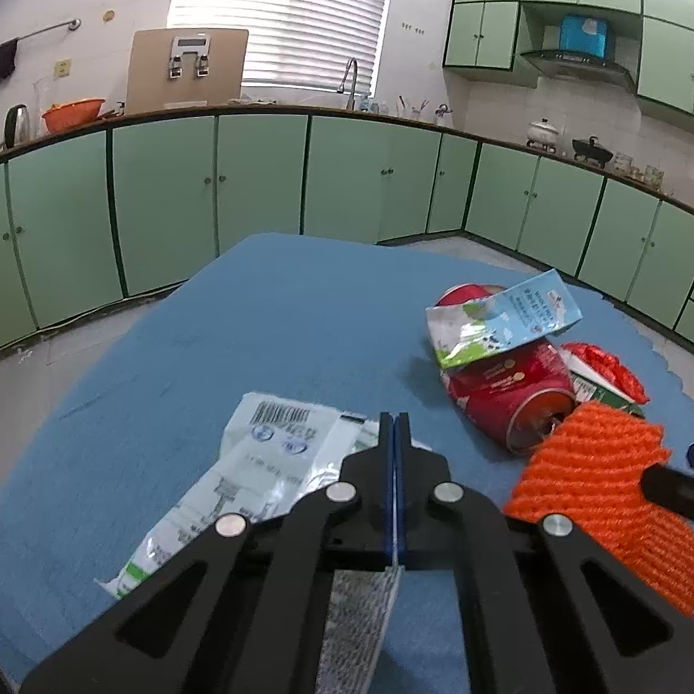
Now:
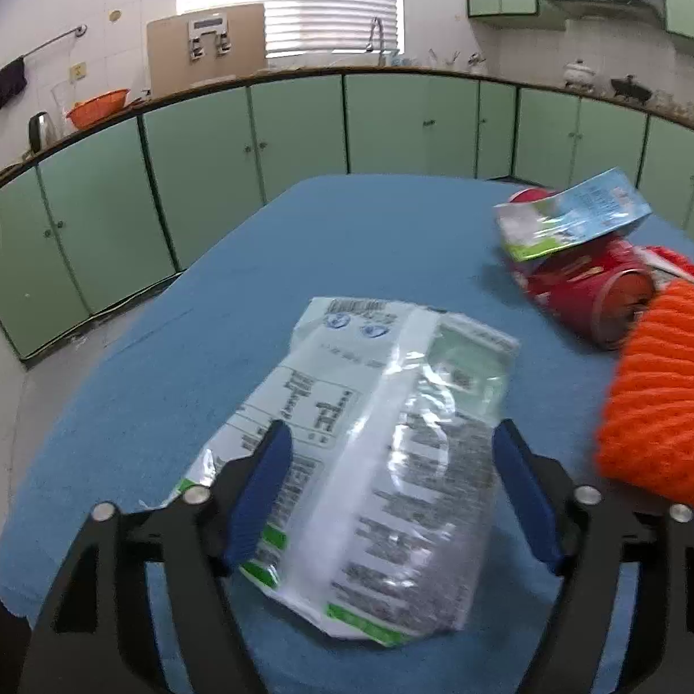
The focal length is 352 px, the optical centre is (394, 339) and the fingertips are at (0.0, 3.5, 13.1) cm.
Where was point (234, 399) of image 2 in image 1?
[174, 480]
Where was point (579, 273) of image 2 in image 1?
[502, 378]
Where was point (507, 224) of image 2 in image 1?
[435, 328]
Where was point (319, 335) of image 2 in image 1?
[245, 446]
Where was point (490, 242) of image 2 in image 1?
[421, 333]
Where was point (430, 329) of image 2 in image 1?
[345, 446]
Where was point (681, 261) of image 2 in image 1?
[608, 362]
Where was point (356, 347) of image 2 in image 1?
[278, 461]
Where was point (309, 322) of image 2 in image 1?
[238, 428]
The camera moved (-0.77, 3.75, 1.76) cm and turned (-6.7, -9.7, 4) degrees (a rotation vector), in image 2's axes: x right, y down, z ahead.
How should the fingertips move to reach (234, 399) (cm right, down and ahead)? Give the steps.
Same point in image 1: (174, 480)
Lens distortion: too large to triangulate
Estimated depth: about 16.3 cm
Right of the camera: about -8.1 cm
Down from the camera: about 3.1 cm
From the fingertips = (right, down, depth) - fingertips = (-8.1, 3.1, 16.3) - (0.0, 3.5, 13.1) = (-8.1, -0.4, 3.2) cm
Between the fingers? no
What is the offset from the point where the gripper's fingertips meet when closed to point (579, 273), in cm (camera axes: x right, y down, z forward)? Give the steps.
Same point in image 1: (502, 378)
Lens distortion: too large to triangulate
Estimated depth: about 20.1 cm
Right of the camera: about 11.9 cm
Down from the camera: about -4.2 cm
From the fingertips = (right, down, depth) - fingertips = (11.9, -4.2, 20.1) - (0.0, 3.5, 13.1) = (11.9, -7.7, 7.0) cm
Between the fingers? no
